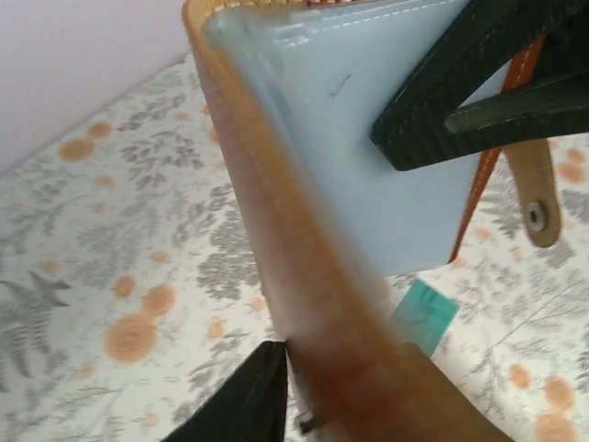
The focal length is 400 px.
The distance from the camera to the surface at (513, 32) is 72 millimetres.
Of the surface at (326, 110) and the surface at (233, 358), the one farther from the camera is the surface at (233, 358).
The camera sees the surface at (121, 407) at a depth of 352 millimetres.
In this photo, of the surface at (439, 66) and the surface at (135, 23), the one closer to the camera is the surface at (439, 66).
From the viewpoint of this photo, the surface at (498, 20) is 71 millimetres away.
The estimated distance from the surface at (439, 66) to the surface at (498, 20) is 13 millimetres.
